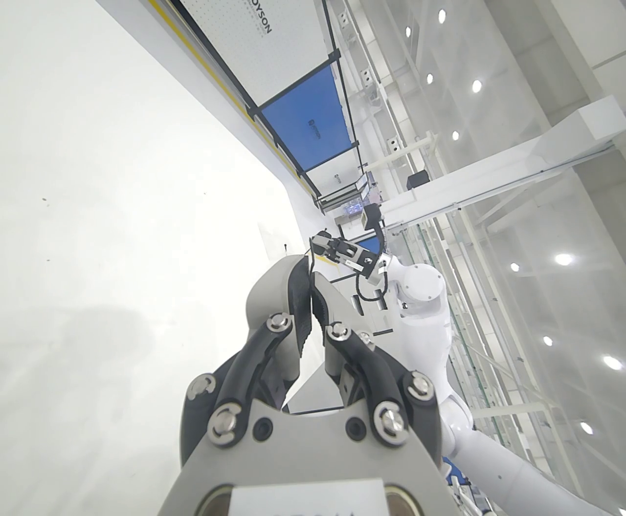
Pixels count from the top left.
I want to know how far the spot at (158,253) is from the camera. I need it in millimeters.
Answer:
approximately 241 millimeters
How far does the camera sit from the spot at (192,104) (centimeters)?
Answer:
approximately 38.7 centimeters
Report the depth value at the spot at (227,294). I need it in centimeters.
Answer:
approximately 32.7 centimeters
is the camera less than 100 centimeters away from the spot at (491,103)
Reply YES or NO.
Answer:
NO
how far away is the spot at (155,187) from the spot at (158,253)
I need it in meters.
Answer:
approximately 0.085 meters
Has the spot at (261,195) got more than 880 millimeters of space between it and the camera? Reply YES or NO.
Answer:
NO
